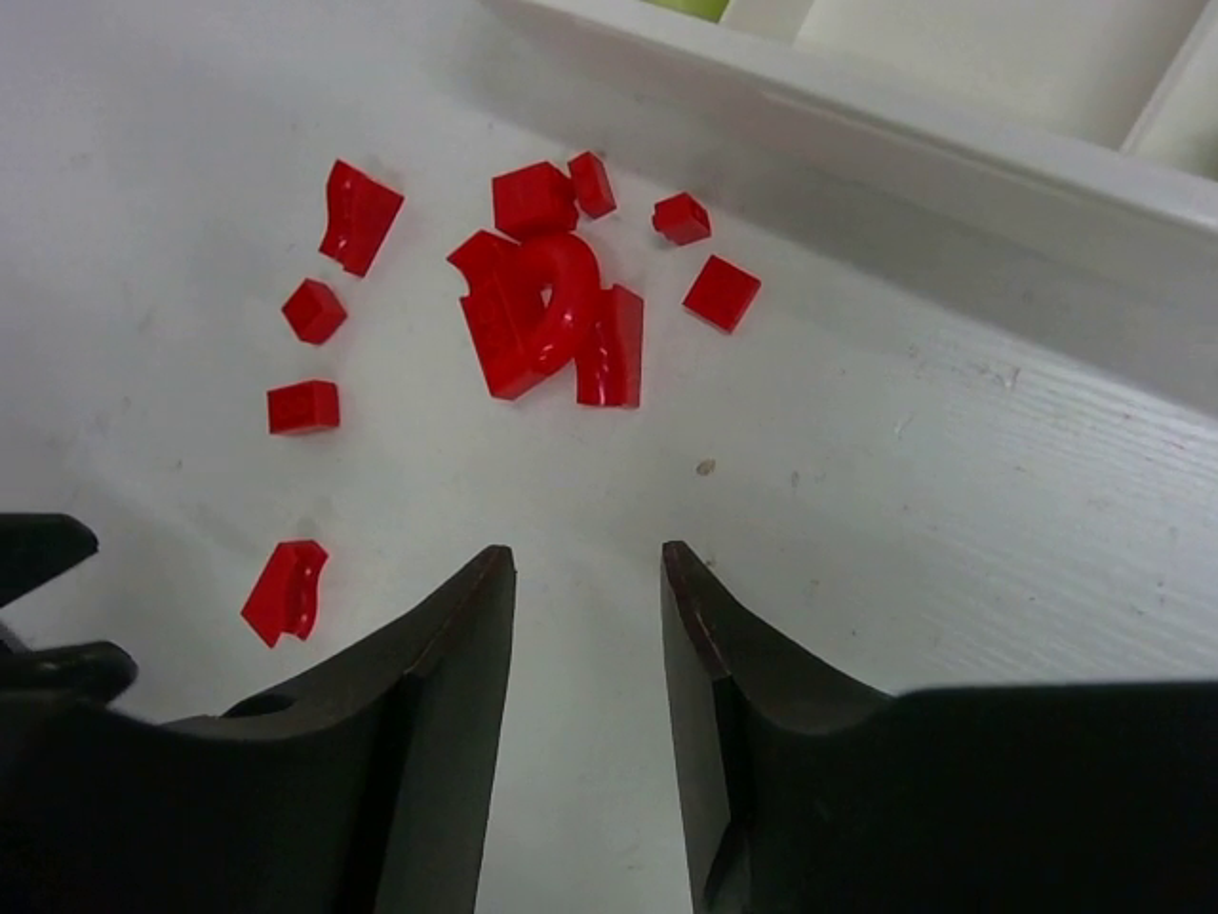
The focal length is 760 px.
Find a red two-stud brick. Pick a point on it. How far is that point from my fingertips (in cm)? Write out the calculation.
Where the fingertips would meet: pixel (586, 560), depth ≈ 14.9 cm
Red two-stud brick: pixel (720, 296), depth ≈ 20.4 cm
Ahead = object depth - fingertip depth = 20.4 - 14.9 = 5.5 cm
Right of the fingertips ≈ 3.4 cm
Down from the fingertips ≈ -6.4 cm
Straight-line distance = √(ahead² + right² + down²) = √(5.5² + 3.4² + (-6.4)²) = 9.1 cm
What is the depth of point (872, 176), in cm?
17.9
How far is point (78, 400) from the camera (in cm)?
32.9
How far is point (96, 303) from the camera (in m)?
0.33
